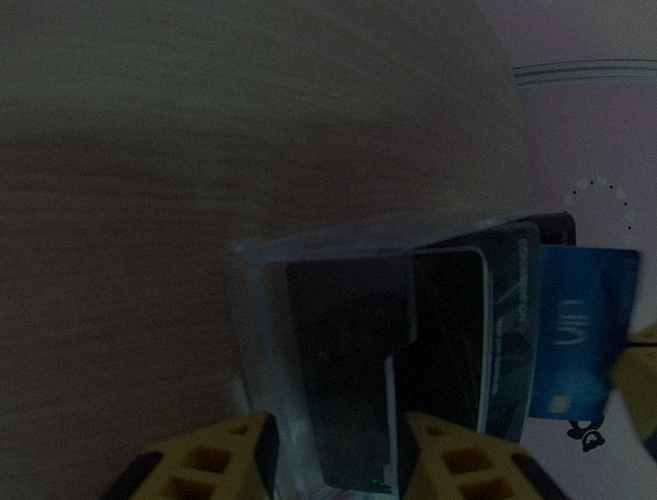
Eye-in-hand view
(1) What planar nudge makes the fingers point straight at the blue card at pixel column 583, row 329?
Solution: 9.3 cm to the right, 1.3 cm up
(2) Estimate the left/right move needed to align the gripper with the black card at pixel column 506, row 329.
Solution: 5.4 cm to the right
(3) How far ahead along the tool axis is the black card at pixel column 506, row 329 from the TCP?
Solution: About 1.9 cm
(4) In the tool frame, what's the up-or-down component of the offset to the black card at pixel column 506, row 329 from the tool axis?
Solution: 1.7 cm up
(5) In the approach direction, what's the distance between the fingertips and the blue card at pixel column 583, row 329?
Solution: About 1.9 cm
